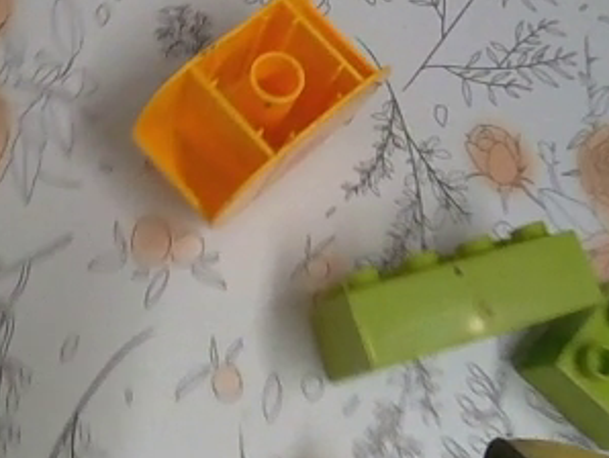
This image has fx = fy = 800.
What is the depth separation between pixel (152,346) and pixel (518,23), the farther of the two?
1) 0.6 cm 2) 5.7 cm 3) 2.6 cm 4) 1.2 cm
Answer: 2
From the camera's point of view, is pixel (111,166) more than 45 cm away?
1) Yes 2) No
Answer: 2
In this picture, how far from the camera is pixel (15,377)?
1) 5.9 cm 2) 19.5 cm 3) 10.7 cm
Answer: 2
